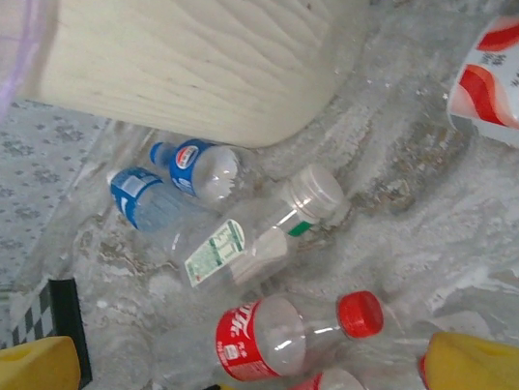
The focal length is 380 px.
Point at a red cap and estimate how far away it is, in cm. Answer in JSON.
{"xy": [360, 312], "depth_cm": 24.4}
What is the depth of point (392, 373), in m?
0.268
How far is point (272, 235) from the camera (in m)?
0.296
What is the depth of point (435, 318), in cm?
25.2
